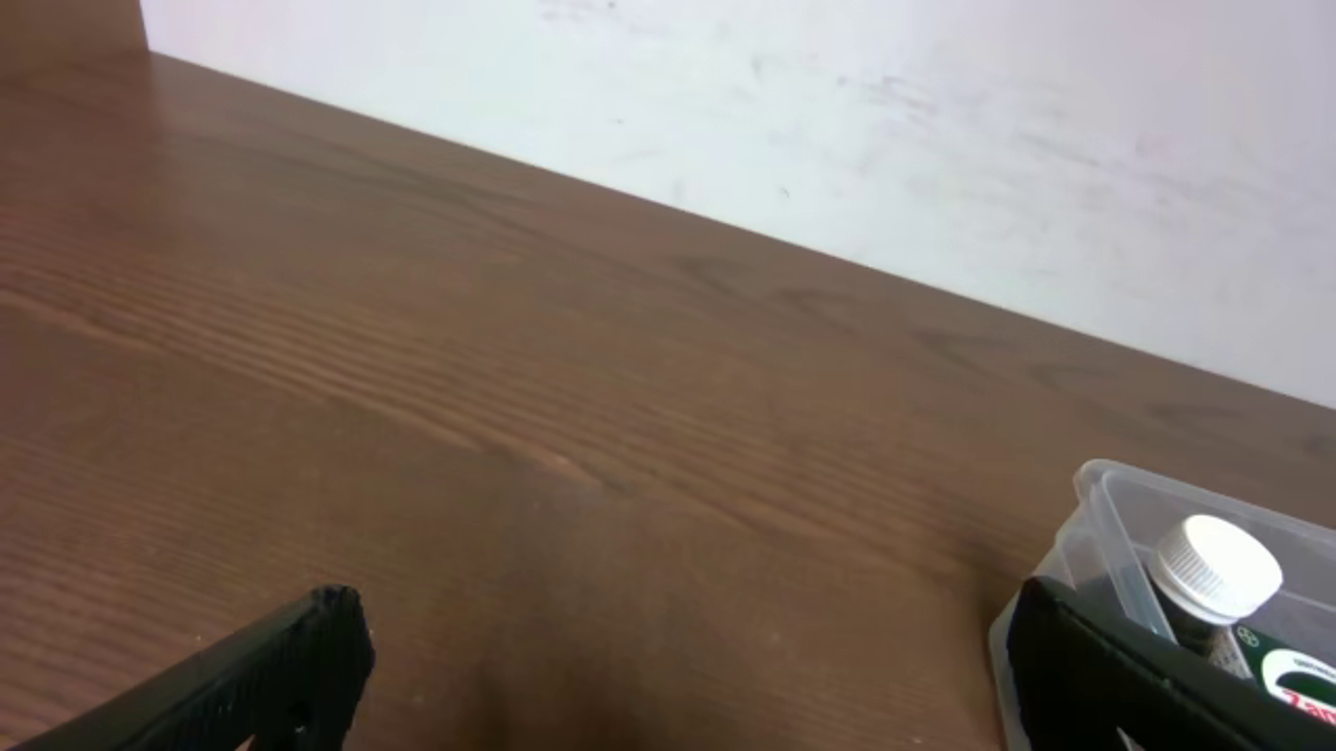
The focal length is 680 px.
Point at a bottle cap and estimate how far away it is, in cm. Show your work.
Position in the image: (1218, 574)
Edges: (1180, 604), (1249, 534)
Size in the image = √((1249 - 1180)² + (604 - 534)²) = 98 px
Physical size ≈ 3.3 cm
Distance = focal length · physical size / size in the image = 680 · 3.3 / 98 = 22.9 cm
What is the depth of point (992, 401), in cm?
47.9
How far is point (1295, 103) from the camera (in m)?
0.488
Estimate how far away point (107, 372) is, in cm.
31.1
